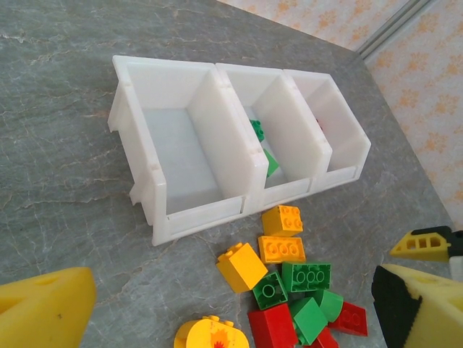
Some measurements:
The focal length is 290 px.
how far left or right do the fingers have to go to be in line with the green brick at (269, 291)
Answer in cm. 4.1 cm to the right
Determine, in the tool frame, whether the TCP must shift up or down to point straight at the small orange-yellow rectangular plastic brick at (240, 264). Down
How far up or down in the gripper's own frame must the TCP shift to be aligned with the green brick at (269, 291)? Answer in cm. 17.5 cm down
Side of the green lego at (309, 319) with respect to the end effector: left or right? Right
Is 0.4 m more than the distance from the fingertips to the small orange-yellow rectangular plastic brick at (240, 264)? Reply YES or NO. YES
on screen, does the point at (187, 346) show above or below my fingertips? Below
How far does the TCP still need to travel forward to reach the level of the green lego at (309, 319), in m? 0.138 m
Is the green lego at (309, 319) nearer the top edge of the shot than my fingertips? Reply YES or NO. NO
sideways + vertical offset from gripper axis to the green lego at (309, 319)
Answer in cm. 8.4 cm to the right; 20.0 cm down
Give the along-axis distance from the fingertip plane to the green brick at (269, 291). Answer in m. 0.152 m
